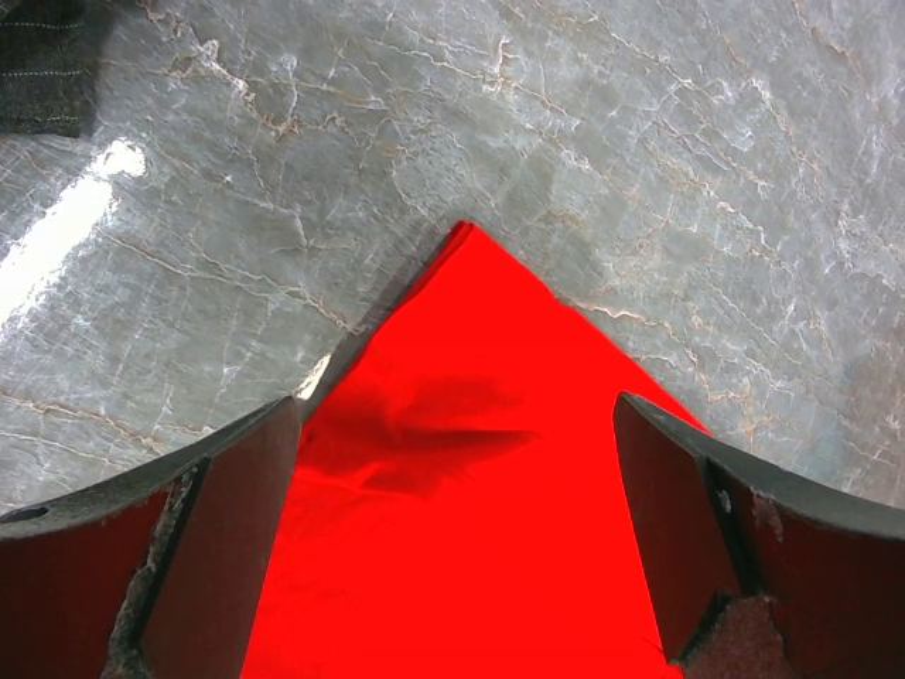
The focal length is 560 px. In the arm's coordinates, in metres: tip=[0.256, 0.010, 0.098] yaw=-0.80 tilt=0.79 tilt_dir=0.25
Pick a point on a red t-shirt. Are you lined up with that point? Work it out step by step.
Red t-shirt: pixel (481, 425)
Going straight down, the gripper lands at: (365, 350)
Gap right in the picture ~ 0.049 m
Gap up in the picture ~ -0.038 m
Picture right, in the arm's axes = (cos(yaw), sin(yaw)) = (cos(-0.80), sin(-0.80)) = (0.697, -0.717)
Picture up, in the arm's axes = (-sin(yaw), cos(yaw)) = (0.717, 0.697)
Move = gap right * picture right + gap up * picture up = 0.049 * (0.697, -0.717) + (-0.038) * (0.717, 0.697) = (0.007, -0.062) m
New position = tip + move = (0.256, 0.010) + (0.007, -0.062) = (0.263, -0.052) m
Length of the move = sqrt(0.007**2 + (-0.062)**2) = 0.062 m
Lined up (within 0.02 m)? 0.062 >= 0.02, so no
